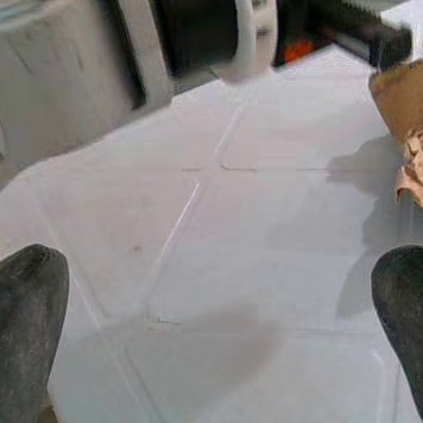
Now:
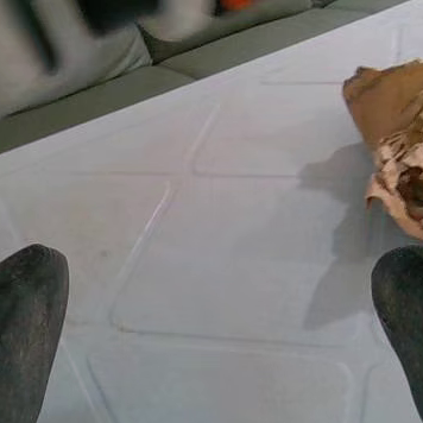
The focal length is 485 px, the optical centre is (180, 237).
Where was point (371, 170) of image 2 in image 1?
[400, 162]
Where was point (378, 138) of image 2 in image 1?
[406, 130]
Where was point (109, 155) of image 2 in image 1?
[139, 152]
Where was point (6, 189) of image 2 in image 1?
[41, 187]
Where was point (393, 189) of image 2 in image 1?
out of view
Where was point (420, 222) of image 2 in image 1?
out of view
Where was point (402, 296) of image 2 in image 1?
on the gripper
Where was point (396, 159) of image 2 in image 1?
out of view
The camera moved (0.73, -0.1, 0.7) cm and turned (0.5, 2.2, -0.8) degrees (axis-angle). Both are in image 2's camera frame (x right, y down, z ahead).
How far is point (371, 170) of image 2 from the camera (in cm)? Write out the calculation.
Same point in image 1: (400, 162)
Lens distortion: small
Corrected for the turn = (400, 162) rotated by (-0.5, -2.2, 0.8) degrees = (379, 170)
Shift in x = 379 - 371 = 8 px, too small to triangulate
Depth by eye ~ 26.1 cm
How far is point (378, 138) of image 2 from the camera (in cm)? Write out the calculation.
Same point in image 1: (406, 130)
Lens distortion: small
Corrected for the turn = (406, 130) rotated by (-0.5, -2.2, 0.8) degrees = (385, 139)
Shift in x = 385 - 378 = 7 px, too small to triangulate
Depth by eye ~ 24.6 cm
